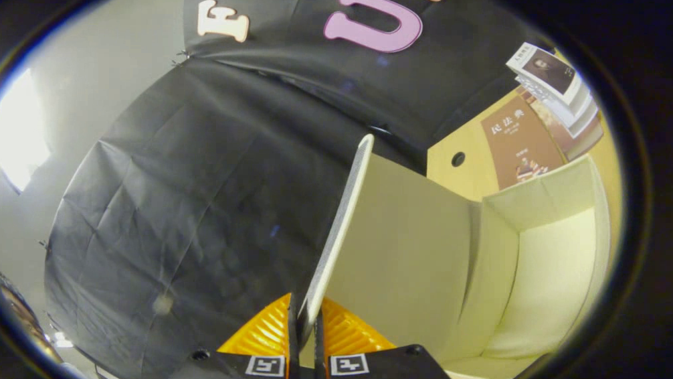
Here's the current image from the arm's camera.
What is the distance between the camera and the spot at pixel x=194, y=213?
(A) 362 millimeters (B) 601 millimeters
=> (B)
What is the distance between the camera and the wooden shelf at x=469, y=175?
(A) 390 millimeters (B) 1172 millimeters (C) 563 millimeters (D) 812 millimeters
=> (C)
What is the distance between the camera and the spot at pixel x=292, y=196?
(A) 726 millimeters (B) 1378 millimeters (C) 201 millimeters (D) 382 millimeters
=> (A)
